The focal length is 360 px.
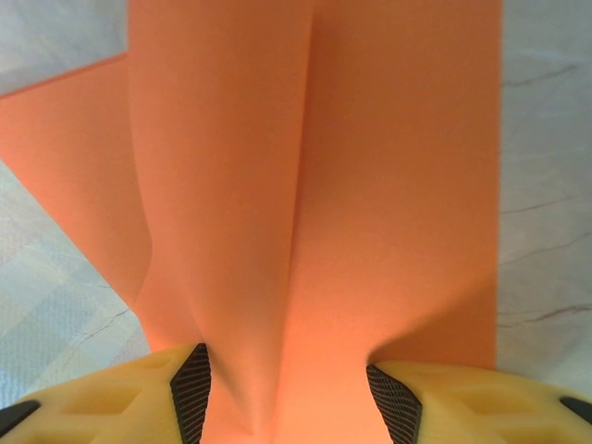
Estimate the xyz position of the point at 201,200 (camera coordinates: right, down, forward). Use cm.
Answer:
(-1.6, -0.4, 6.3)

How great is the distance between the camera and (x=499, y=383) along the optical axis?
68 millimetres

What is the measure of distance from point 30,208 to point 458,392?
97 mm

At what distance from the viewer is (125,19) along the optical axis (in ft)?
0.151

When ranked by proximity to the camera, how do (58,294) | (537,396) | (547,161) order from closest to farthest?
1. (547,161)
2. (537,396)
3. (58,294)

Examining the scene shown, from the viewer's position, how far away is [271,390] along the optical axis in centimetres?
9.9

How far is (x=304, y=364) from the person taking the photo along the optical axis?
3.46 inches

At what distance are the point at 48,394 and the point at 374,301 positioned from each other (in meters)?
0.062

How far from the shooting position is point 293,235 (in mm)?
63

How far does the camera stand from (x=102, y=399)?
0.229 ft

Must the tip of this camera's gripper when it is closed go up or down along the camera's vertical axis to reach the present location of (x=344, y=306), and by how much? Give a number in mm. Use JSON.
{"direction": "up", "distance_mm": 19}

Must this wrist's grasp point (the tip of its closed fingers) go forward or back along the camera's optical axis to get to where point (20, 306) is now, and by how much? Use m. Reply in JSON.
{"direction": "forward", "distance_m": 0.030}

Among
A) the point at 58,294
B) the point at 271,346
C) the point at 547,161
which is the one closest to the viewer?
the point at 547,161

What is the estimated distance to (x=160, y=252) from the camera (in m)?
0.076

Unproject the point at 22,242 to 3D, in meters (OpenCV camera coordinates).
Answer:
(-0.069, 0.005, 0.093)

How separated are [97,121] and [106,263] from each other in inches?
1.61

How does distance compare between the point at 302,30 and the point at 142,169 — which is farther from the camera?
the point at 142,169

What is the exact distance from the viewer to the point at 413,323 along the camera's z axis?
0.067m

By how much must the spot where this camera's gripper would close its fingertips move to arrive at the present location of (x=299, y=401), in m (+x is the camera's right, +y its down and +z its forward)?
(0.001, 0.014, 0.007)

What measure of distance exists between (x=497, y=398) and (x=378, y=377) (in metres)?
0.022

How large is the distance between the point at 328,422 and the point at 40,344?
120 millimetres

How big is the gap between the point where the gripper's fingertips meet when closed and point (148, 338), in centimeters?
4.5

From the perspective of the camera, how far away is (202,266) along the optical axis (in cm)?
7.3

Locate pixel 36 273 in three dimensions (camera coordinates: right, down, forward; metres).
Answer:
(-0.072, 0.014, 0.102)

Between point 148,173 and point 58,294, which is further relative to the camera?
point 58,294

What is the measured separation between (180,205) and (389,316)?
44mm

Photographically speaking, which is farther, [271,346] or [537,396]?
[271,346]
